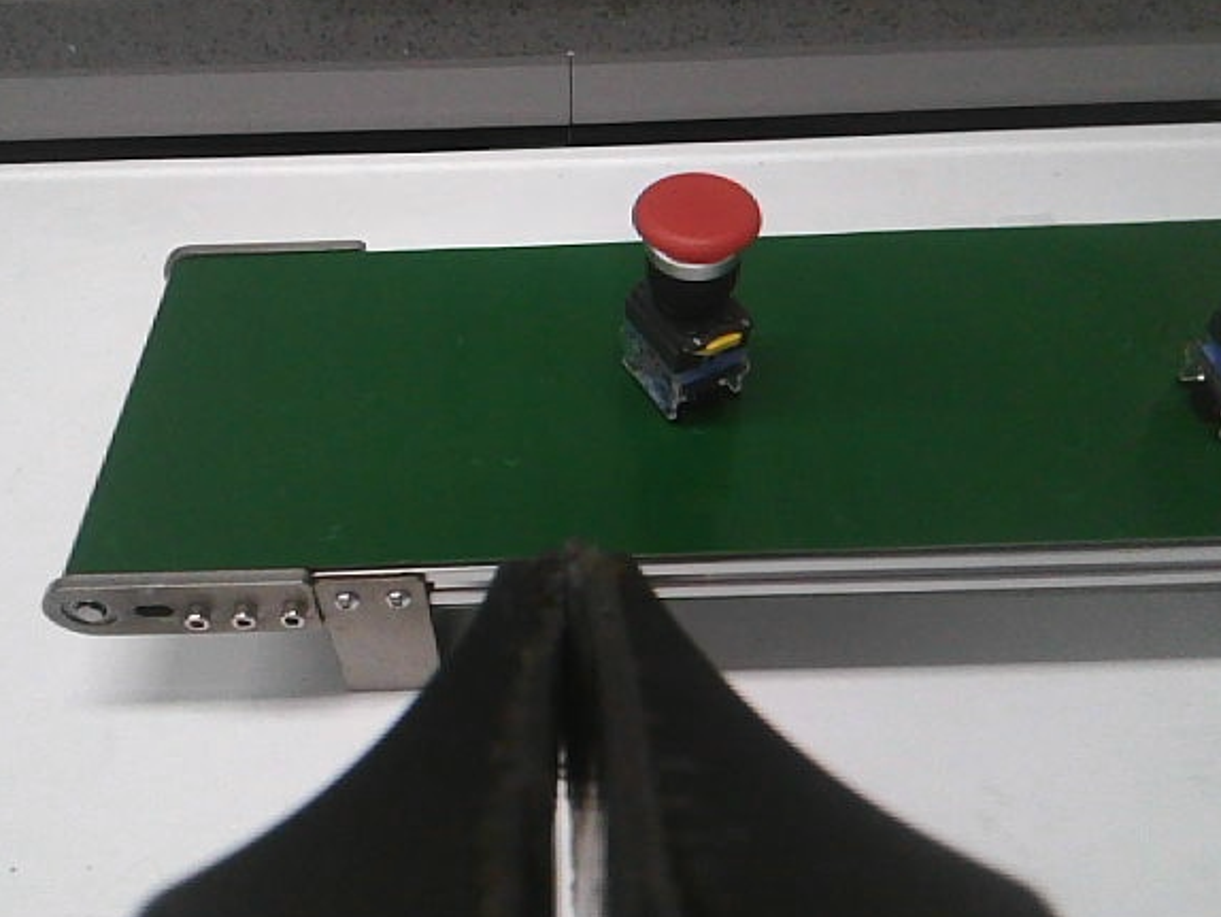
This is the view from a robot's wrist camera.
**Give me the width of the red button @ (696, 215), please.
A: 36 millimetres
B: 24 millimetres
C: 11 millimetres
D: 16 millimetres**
A

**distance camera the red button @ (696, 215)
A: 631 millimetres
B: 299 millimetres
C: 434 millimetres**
B

